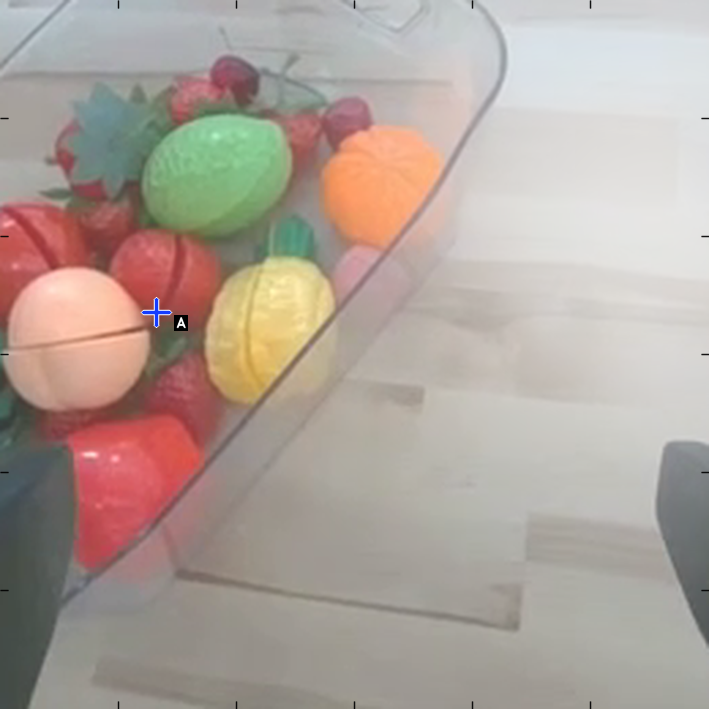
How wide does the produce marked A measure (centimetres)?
~4.1 cm.
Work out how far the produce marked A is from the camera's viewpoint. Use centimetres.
~33.8 cm.
